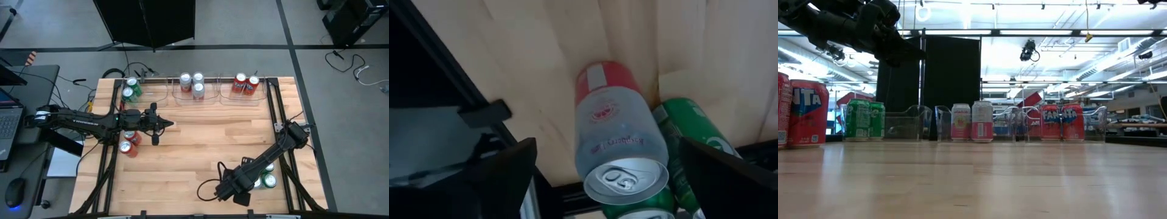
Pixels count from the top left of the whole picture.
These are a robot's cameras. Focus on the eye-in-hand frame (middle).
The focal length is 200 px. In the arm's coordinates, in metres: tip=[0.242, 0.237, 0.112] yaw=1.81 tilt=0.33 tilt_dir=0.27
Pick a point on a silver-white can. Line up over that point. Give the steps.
Silver-white can: at (617, 140)
Where the gripper would land: (596, 76)
Error right in the image ~ 0.009 m
Error up in the image ~ -0.005 m
Image right, in the arm's axes = (cos(yaw), sin(yaw)) = (cos(1.81), sin(1.81)) = (-0.237, 0.972)
Image up, in the arm's axes = (-sin(yaw), cos(yaw)) = (-0.972, -0.237)
Move = error right * image right + error up * image up = 0.009 * (-0.237, 0.972) + (-0.005) * (-0.972, -0.237) = (0.003, 0.010) m
Goal = tip + move = (0.242, 0.237) + (0.003, 0.010) = (0.245, 0.247) m
Distance to move = sqrt(0.003**2 + 0.010**2) = 0.010 m
Lined up already (within 0.02 m)? 0.010 < 0.02, so yes
